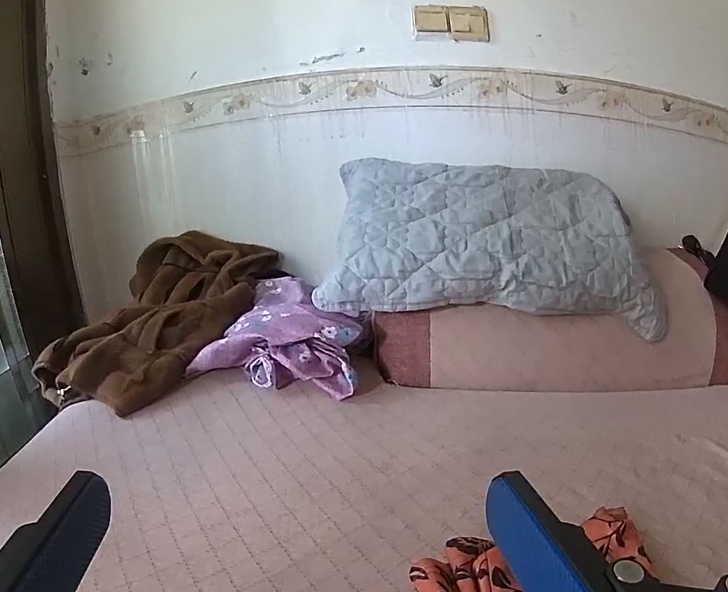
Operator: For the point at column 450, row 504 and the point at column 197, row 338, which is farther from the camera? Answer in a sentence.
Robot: Of the point at column 450, row 504 and the point at column 197, row 338, the one farther from the camera is the point at column 197, row 338.
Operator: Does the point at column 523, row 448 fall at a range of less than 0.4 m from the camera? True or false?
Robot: False
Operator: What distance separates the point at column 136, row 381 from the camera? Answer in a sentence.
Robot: The point at column 136, row 381 sits 0.69 m from the camera.
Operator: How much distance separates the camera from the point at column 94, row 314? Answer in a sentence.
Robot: The point at column 94, row 314 is at a depth of 1.16 m.
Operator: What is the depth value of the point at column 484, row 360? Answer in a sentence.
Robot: In camera coordinates, the point at column 484, row 360 has a depth of 0.80 m.
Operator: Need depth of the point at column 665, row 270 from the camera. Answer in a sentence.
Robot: The range from the camera to the point at column 665, row 270 is 0.83 m.
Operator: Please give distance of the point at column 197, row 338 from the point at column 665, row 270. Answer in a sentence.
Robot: Going straight from the point at column 197, row 338 to the point at column 665, row 270 covers 0.97 m.
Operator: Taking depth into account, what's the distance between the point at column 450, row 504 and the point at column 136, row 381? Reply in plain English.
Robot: Straight-line distance, the point at column 450, row 504 to the point at column 136, row 381: 0.54 m.
